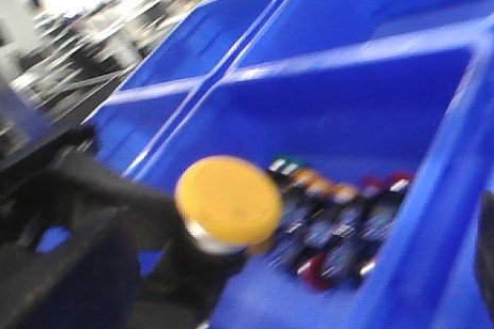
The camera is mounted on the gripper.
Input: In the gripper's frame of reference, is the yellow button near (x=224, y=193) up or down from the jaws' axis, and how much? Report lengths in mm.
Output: down by 29 mm
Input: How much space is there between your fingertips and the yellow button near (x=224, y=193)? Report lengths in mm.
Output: 80 mm
